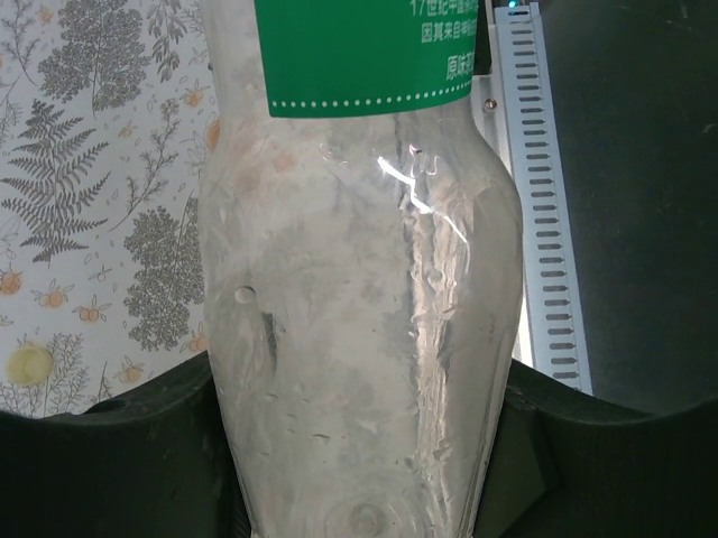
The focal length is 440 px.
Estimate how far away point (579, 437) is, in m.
0.054
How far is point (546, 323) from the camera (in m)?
0.335
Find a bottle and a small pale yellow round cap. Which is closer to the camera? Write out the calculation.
Bottle: at (360, 212), depth ≈ 6.9 cm
Small pale yellow round cap: at (28, 367), depth ≈ 35.0 cm
Depths: 6.9 < 35.0
Answer: bottle
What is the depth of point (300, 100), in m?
0.064
